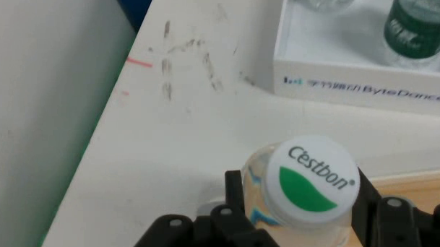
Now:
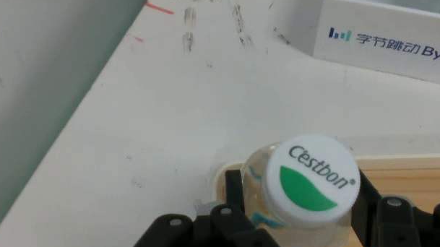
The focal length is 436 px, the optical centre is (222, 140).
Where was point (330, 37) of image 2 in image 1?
[285, 82]
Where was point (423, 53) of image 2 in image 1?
[364, 90]
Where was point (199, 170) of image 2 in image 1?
[188, 206]
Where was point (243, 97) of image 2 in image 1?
[219, 137]
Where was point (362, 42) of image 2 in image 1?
[312, 85]
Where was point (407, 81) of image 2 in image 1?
[356, 109]
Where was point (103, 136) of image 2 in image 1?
[105, 184]
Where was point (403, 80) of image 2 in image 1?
[352, 109]
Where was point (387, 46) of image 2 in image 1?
[333, 87]
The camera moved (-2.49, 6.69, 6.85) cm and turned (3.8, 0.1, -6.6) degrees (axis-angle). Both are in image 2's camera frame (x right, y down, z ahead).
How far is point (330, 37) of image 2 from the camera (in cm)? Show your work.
Match in image 1: (285, 82)
Lens distortion: small
Without the rotation = (285, 82) rotated by (-3.8, -0.1, 6.6) degrees = (288, 119)
Disparity in y = 119 - 37 = 82 px
Pixels from centre = 119 - 140 = -21 px
Depth = (focal length * move down - pixels from centre * move ahead) / disparity = (436 * 6.69 - (-21) * 6.85) / 82 = (2916.84 - (-143.85)) / 82 = 3060.69 / 82 = 37.3 cm
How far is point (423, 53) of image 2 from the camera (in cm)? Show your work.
Match in image 1: (364, 90)
Lens distortion: small
Without the rotation = (364, 90) rotated by (-3.8, -0.1, 6.6) degrees = (366, 136)
Disparity in y = 136 - 53 = 83 px
Pixels from centre = 136 - 140 = -4 px
Depth = (focal length * move down - pixels from centre * move ahead) / disparity = (436 * 6.69 - (-4) * 6.85) / 83 = (2916.84 - (-27.4)) / 83 = 2944.24 / 83 = 35.5 cm
